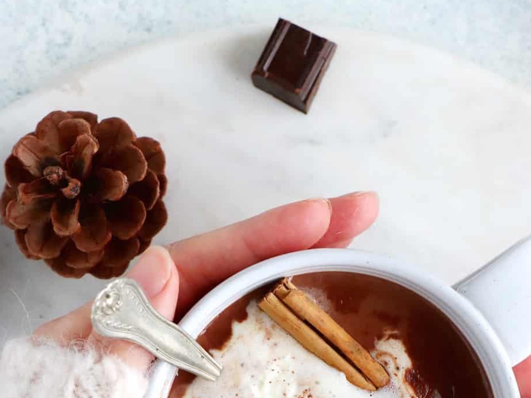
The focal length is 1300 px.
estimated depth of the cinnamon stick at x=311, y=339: 35.3 cm
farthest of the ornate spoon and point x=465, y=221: Point x=465, y=221
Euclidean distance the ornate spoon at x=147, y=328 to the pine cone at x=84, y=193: 6.4 cm
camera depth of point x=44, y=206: 38.8 cm
